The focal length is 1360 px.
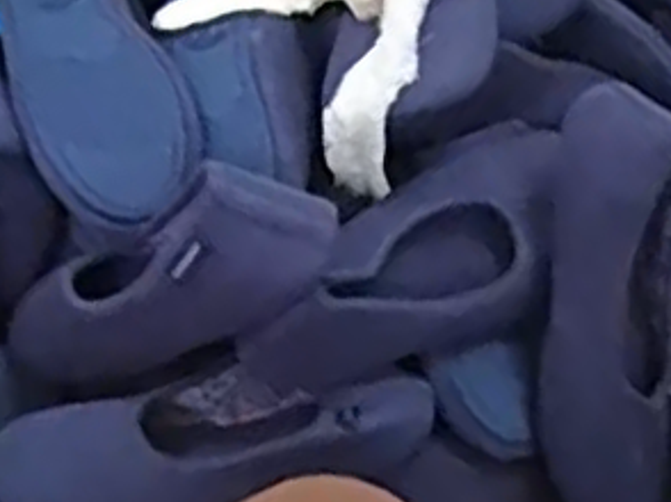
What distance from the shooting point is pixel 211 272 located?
0.713 metres

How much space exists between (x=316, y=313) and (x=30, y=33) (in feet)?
0.884

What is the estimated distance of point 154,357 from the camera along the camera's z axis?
2.501 feet

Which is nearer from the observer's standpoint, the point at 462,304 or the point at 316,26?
the point at 462,304

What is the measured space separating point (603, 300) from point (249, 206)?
0.224 meters

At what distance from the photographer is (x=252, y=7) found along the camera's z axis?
0.870 metres

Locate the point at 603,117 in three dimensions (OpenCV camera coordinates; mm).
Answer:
(153, -76, 793)

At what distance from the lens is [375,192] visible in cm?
83.7

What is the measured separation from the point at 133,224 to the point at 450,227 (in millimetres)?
191

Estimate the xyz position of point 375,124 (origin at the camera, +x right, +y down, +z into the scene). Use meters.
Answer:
(0.023, -0.073, 0.793)

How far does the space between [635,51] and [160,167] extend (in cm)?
35.1

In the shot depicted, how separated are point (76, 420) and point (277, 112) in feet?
0.744

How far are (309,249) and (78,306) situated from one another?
15.9 centimetres

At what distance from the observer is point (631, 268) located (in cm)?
78.7

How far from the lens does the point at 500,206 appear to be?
2.712 ft

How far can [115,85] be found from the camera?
0.850m

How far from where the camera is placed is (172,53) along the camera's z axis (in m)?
0.854

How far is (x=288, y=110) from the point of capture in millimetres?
843

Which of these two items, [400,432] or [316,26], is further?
[316,26]

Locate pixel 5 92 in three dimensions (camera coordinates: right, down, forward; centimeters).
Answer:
(-21.0, -10.1, 85.6)

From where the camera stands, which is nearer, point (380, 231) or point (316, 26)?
point (380, 231)
